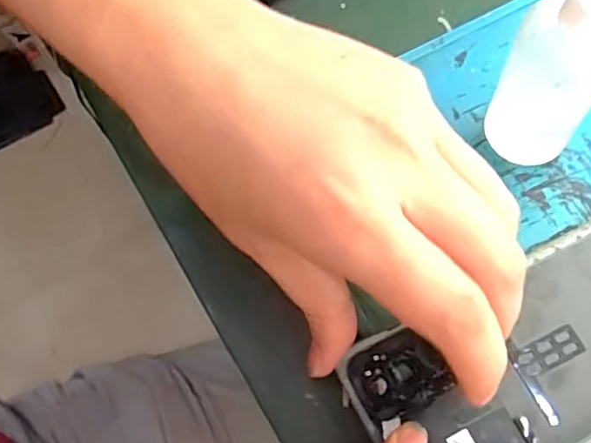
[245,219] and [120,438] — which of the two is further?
[120,438]

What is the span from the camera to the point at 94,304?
1128 millimetres

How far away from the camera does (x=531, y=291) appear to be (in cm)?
22.2

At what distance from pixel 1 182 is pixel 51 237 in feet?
0.467

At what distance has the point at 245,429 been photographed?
0.421m

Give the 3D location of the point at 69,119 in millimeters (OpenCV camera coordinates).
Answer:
(-429, -190, 1203)

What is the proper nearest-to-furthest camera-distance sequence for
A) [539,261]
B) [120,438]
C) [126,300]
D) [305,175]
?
[305,175], [539,261], [120,438], [126,300]

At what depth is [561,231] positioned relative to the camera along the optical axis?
23.2 centimetres

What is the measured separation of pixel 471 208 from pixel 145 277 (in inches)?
40.43

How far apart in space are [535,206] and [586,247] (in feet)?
0.084

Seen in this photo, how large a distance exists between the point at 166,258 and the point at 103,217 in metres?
0.152

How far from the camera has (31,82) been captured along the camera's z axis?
48.02 inches

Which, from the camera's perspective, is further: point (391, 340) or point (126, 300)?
point (126, 300)

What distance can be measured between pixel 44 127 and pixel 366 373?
113.0 cm

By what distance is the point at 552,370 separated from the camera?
8.24 inches

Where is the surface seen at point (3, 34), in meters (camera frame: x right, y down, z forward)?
(-0.533, -0.339, 1.179)

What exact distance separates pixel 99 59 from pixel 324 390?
13.4 cm

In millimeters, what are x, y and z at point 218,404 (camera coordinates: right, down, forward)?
(-55, 132, 422)

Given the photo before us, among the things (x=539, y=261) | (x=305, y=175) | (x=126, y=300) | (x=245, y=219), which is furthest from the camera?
(x=126, y=300)

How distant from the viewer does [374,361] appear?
21.5cm

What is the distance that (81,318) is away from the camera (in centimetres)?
111.9

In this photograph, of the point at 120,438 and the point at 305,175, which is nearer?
the point at 305,175

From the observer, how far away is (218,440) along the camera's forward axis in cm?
42.0
